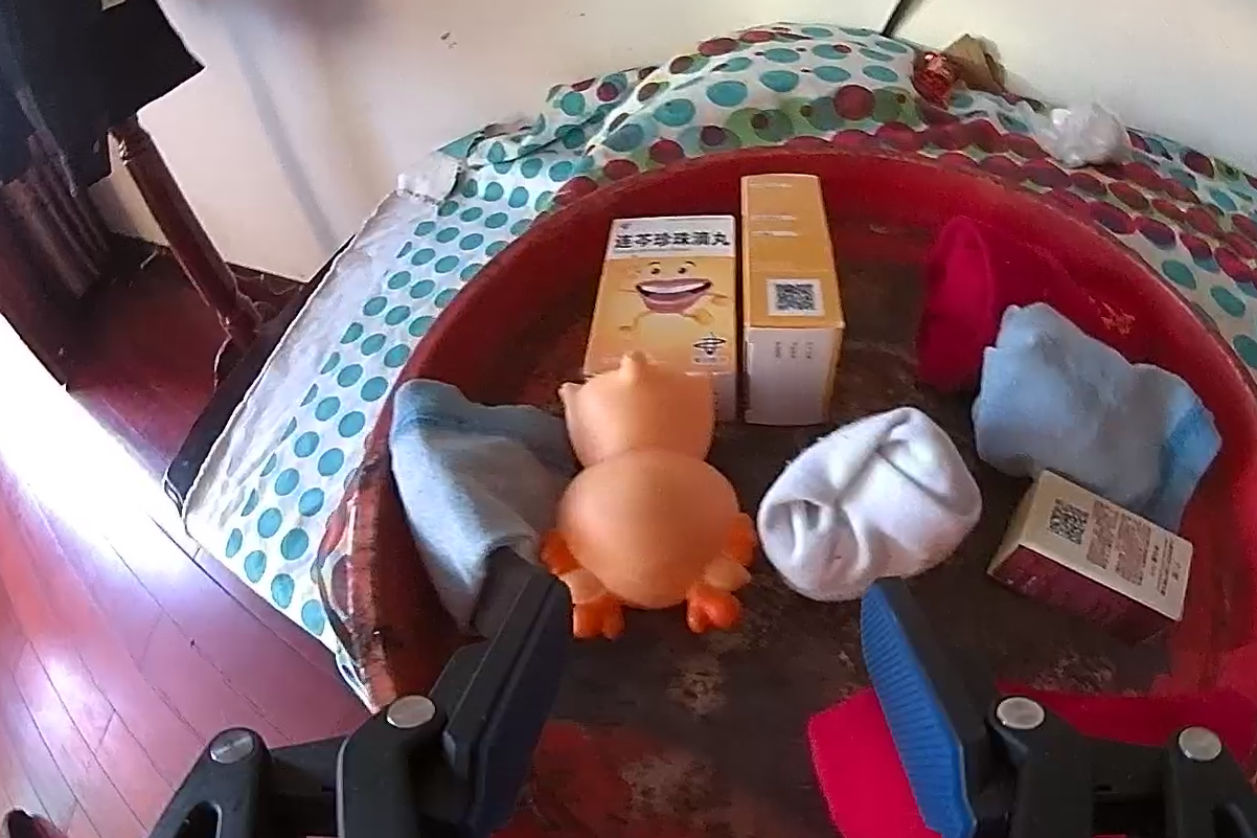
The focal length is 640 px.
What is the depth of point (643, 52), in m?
0.506
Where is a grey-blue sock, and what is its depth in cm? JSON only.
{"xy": [474, 487], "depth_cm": 16.6}
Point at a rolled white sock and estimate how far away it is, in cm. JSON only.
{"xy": [870, 517], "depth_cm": 16.3}
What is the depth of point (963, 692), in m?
0.080
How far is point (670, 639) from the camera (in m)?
0.186
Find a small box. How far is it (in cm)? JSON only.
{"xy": [1091, 555], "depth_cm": 16.4}
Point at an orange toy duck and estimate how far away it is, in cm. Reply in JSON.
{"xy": [645, 517], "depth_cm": 16.6}
